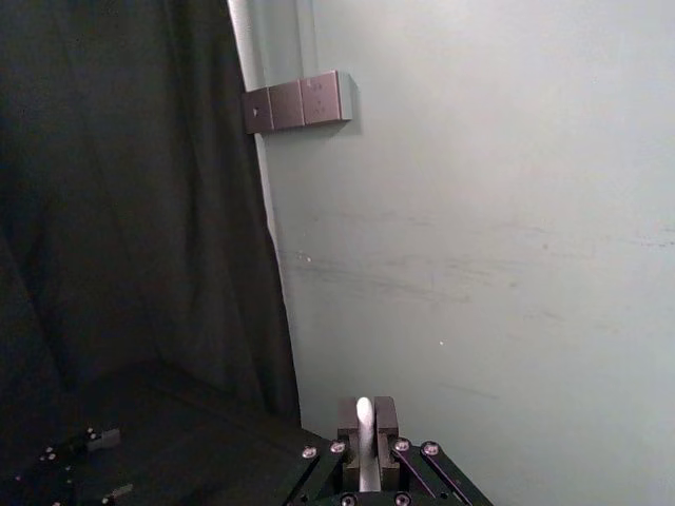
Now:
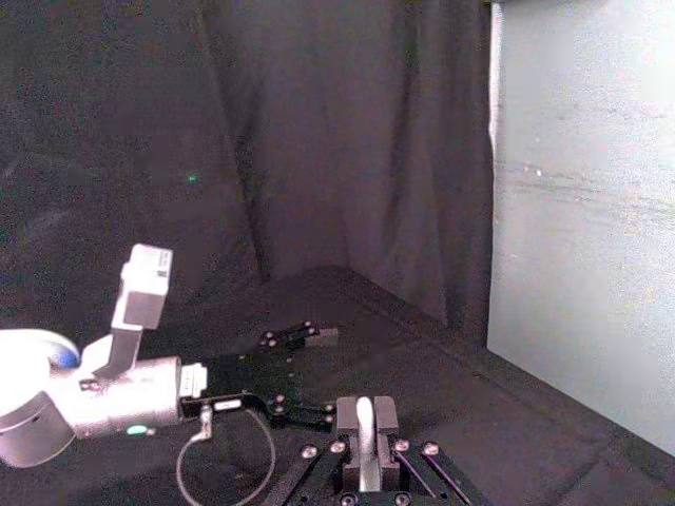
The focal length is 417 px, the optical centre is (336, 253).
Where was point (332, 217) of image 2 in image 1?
[137, 315]
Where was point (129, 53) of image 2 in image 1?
out of view
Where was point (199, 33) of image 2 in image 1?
out of view
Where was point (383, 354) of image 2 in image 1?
[180, 441]
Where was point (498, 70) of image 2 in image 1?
[269, 179]
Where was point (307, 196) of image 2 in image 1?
[107, 299]
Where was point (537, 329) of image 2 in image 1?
[332, 384]
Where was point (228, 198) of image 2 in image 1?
[15, 314]
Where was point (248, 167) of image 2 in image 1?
[37, 280]
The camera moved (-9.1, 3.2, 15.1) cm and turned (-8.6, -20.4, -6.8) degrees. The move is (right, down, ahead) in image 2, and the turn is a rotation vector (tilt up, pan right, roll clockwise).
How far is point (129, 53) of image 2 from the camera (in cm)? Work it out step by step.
In image 1: out of view, so can't triangulate
Estimated depth ≈ 62.3 cm
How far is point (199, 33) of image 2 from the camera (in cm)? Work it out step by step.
In image 1: out of view, so can't triangulate
Estimated depth ≈ 64.6 cm
